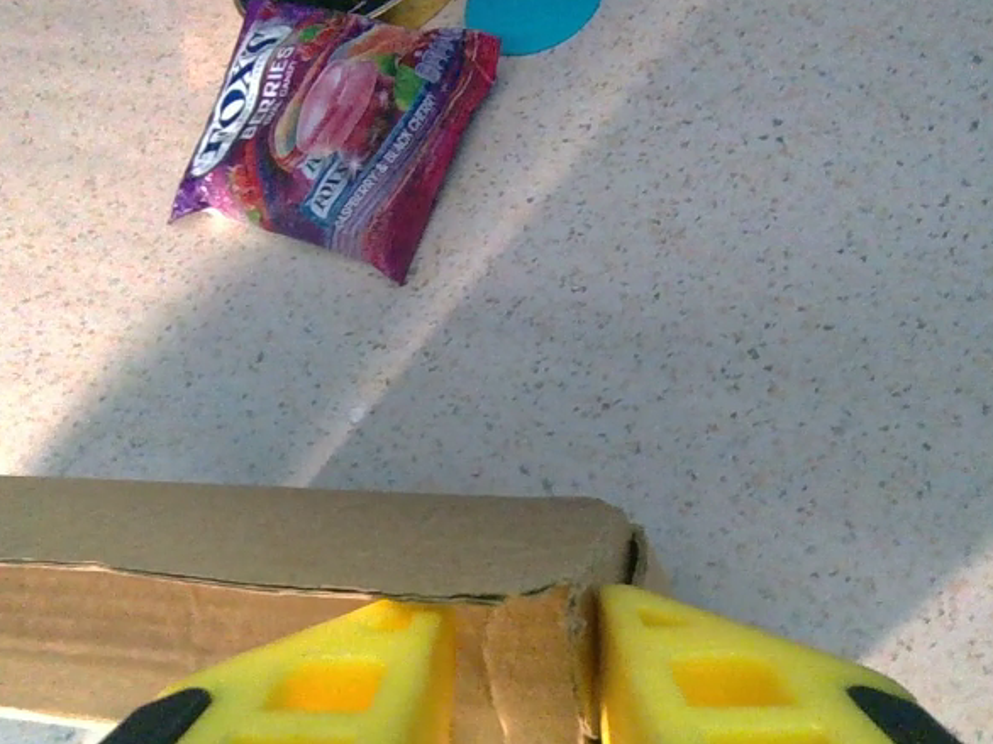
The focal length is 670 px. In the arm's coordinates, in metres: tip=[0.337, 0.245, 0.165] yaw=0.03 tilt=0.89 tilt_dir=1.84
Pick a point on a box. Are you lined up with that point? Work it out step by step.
Box: pixel (72, 617)
Spot straight below the gripper: (522, 620)
Gap right in the picture ≈ -0.070 m
Gap up in the picture ≈ 0.001 m
Picture right, in the arm's axes = (cos(yaw), sin(yaw)) = (cos(0.03), sin(0.03)) = (1.000, 0.030)
Picture up, in the arm's axes = (-sin(yaw), cos(yaw)) = (-0.030, 1.000)
Move = gap right × picture right + gap up × picture up = -0.070 × (1.000, 0.030) + 0.001 × (-0.030, 1.000) = (-0.070, -0.001) m
Goal = tip + move = (0.337, 0.245) + (-0.070, -0.001) = (0.267, 0.244) m
Length of the move = √((-0.070)² + (-0.001)²) = 0.070 m
Lined up (within 0.02 m)? 0.070 ≥ 0.02, so no
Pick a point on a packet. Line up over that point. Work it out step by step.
Packet: pixel (343, 112)
Spot straight below the gripper: (522, 620)
Gap right in the picture ≈ -0.111 m
Gap up in the picture ≈ 0.222 m
Picture right, in the arm's axes = (cos(yaw), sin(yaw)) = (cos(0.03), sin(0.03)) = (1.000, 0.030)
Picture up, in the arm's axes = (-sin(yaw), cos(yaw)) = (-0.030, 1.000)
Move = gap right × picture right + gap up × picture up = -0.111 × (1.000, 0.030) + 0.222 × (-0.030, 1.000) = (-0.118, 0.219) m
Goal = tip + move = (0.337, 0.245) + (-0.118, 0.219) = (0.219, 0.464) m
Length of the move = √((-0.118)² + 0.219²) = 0.249 m
Lined up before the move (within 0.02 m)? 0.249 ≥ 0.02, so no
